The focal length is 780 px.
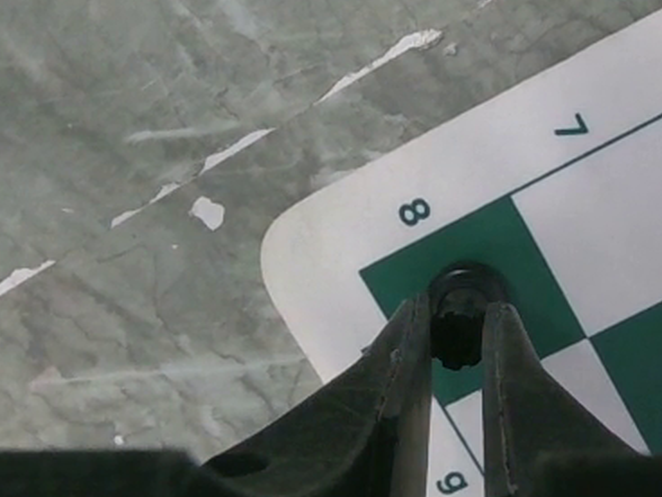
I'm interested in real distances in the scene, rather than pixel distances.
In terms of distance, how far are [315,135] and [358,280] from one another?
0.03 m

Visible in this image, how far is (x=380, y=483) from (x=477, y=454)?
0.384 feet

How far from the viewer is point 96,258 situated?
185mm

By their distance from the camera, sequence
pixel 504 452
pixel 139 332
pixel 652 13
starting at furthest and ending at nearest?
pixel 139 332, pixel 652 13, pixel 504 452

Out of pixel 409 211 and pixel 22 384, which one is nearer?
pixel 409 211

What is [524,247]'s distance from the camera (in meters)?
0.17

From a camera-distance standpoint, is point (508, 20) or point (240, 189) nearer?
point (508, 20)

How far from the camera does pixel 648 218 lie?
0.16 metres

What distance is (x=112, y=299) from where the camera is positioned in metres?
0.19

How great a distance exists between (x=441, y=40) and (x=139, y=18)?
62 millimetres

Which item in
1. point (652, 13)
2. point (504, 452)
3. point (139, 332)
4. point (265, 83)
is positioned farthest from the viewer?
point (139, 332)

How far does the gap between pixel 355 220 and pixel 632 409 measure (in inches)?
3.00

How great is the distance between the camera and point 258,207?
0.17 metres

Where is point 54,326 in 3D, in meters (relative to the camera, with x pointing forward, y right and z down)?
(0.192, -0.061, 0.017)

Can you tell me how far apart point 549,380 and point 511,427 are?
1.6 cm

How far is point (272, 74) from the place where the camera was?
166mm

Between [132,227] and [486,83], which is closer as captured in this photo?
[486,83]

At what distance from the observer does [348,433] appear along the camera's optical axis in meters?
0.08

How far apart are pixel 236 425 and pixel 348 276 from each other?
0.05 meters

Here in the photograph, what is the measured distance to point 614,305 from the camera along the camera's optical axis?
0.17 meters

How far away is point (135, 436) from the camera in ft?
0.65

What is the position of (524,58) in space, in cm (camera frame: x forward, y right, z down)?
(15.5, 4.0, -3.9)

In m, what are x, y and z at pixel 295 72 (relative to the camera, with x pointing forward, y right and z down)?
(0.165, -0.007, -0.036)
